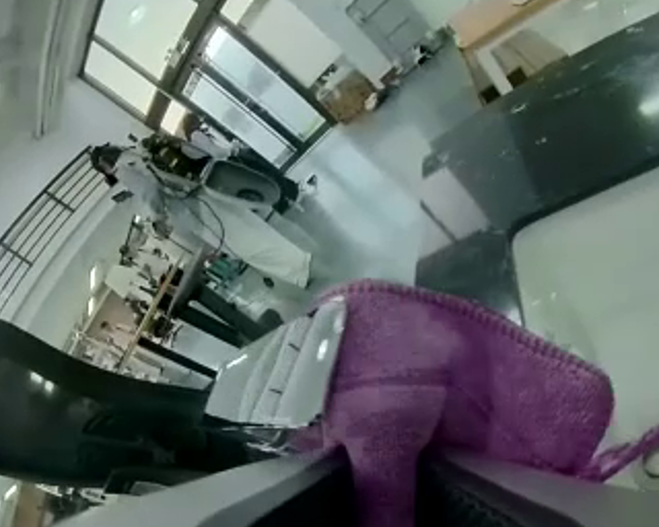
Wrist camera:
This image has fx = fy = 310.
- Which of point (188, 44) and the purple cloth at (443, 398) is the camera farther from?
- Point (188, 44)
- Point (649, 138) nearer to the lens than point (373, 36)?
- Yes
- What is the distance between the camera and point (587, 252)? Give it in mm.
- 210 mm
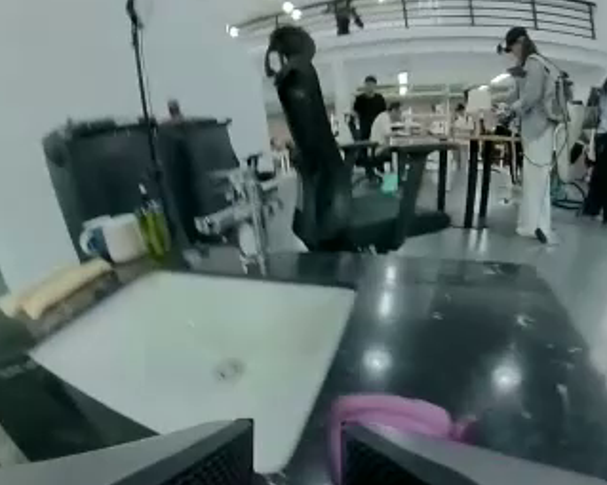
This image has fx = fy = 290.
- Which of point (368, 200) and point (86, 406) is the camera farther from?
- Point (368, 200)
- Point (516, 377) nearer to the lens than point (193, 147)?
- Yes
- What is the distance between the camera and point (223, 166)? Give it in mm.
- 2156 mm
